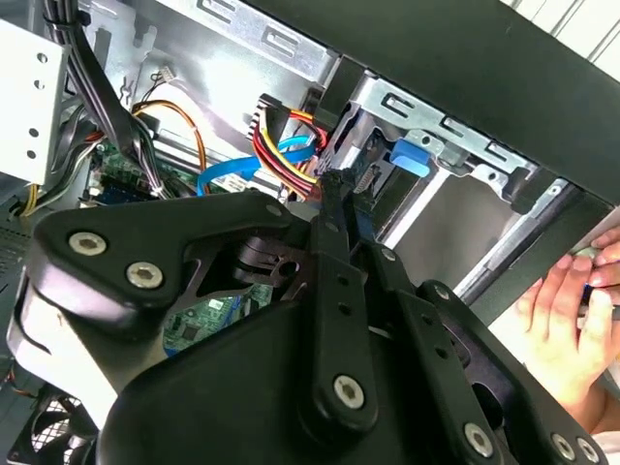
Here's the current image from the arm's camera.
Q1. Who's closer to the camera, pixel (191, 66) or pixel (175, 215)?
[A] pixel (191, 66)
[B] pixel (175, 215)
A1. [B] pixel (175, 215)

Q2. Who's closer to the camera, pixel (472, 417) or pixel (449, 220)?
[A] pixel (472, 417)
[B] pixel (449, 220)
A2. [A] pixel (472, 417)

Q3. Who's closer to the camera, pixel (413, 28) or pixel (35, 319)?
[A] pixel (35, 319)
[B] pixel (413, 28)
A3. [A] pixel (35, 319)

